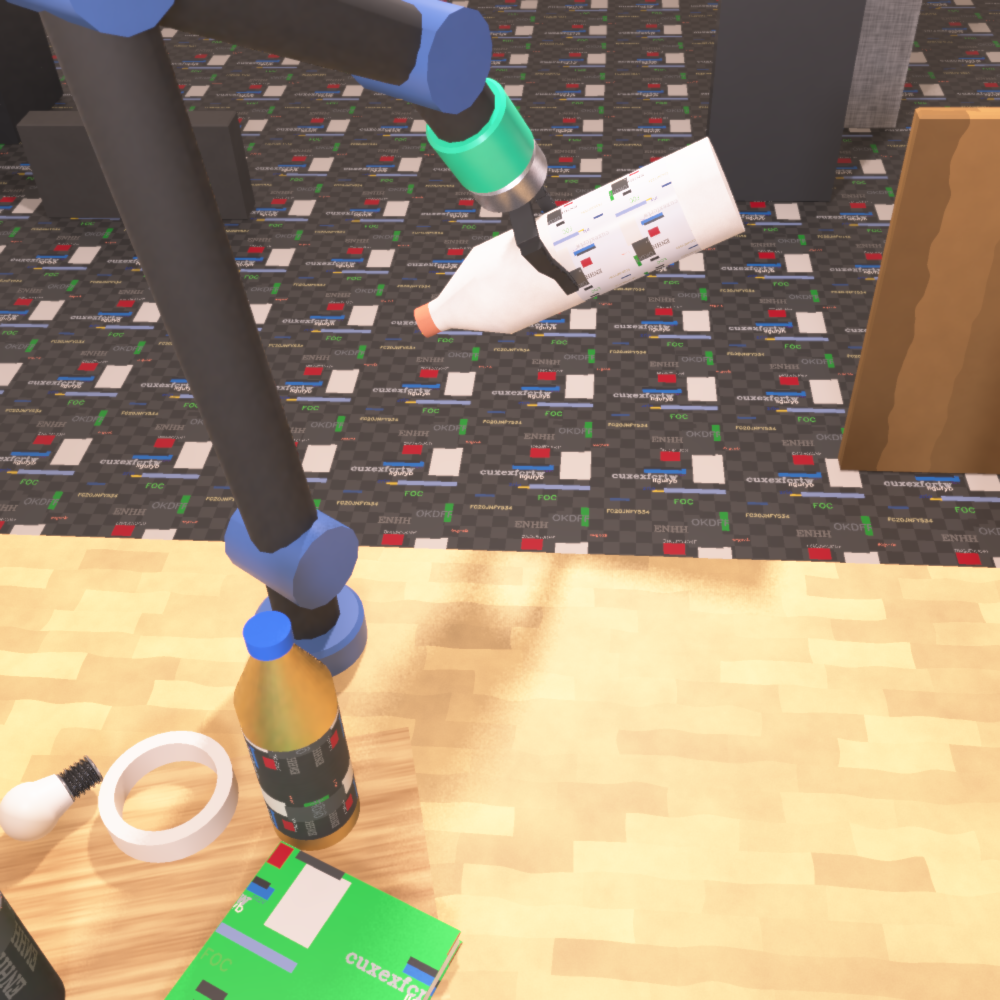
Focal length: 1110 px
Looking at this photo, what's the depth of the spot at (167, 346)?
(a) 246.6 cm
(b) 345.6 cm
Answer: (a) 246.6 cm
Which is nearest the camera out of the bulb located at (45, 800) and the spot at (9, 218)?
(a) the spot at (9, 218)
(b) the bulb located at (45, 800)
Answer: (b) the bulb located at (45, 800)
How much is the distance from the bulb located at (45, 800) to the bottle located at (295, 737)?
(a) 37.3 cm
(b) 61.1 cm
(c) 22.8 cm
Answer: (c) 22.8 cm
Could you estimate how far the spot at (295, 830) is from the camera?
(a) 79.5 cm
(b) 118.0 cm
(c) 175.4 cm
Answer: (a) 79.5 cm
